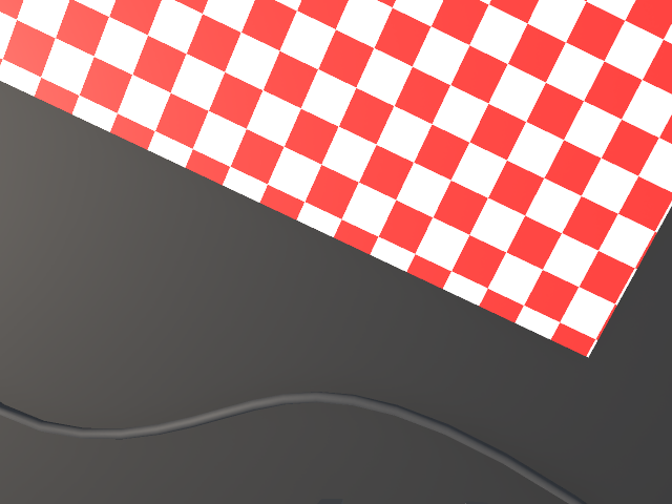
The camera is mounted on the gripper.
[request] If you stretched a string from pixel (78,334) straight to pixel (242,503), how long would it be? Answer in a sentence.
[reply] The Euclidean distance from pixel (78,334) to pixel (242,503) measures 3.4 inches.
[request] i need the depth for pixel (634,477)
Answer in a sentence.
[reply] Along the camera's viewing axis, pixel (634,477) is 8.2 inches out.
[request] Depth to pixel (242,503), please. Answer in a sentence.
[reply] The photo places pixel (242,503) at a depth of 8.9 inches.
[request] Give an estimate of the distance between pixel (290,30) and pixel (200,231). Answer in a sentence.
[reply] Pixel (200,231) lies at a distance from pixel (290,30) of about 2.9 inches.
